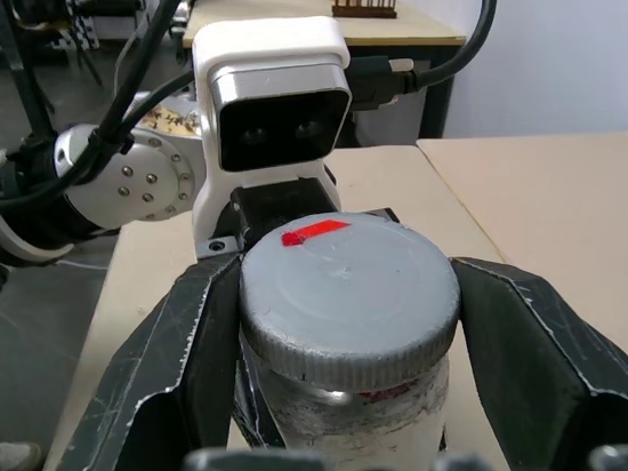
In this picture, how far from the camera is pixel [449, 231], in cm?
48.3 centimeters.

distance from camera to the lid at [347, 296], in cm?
9.0 centimeters.

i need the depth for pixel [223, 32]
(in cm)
12.9 centimeters.

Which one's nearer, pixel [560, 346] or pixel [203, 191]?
Pixel [560, 346].

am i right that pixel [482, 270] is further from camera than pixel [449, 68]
No.

